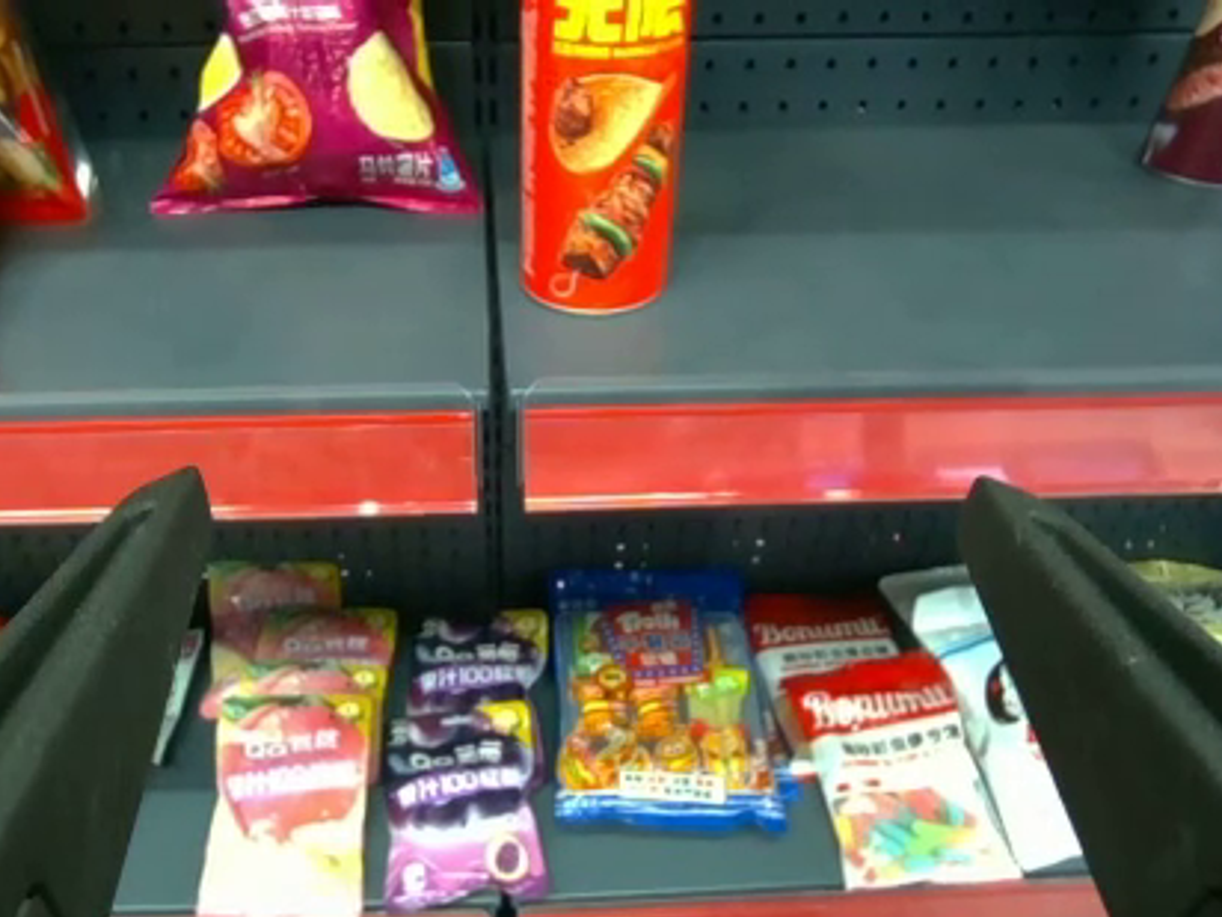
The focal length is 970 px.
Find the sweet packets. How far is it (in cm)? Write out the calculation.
Pixel: (668, 698)
Edges: (559, 700), (757, 700)
Size in pixels = 757 - 559 = 198 px
True size: about 15.1 cm
Depth = focal length * true size / size in pixels = 970 * 15.1 / 198 = 74.0 cm
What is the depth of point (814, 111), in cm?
59.6
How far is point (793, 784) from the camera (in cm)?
71.3
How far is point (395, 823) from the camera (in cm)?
67.7
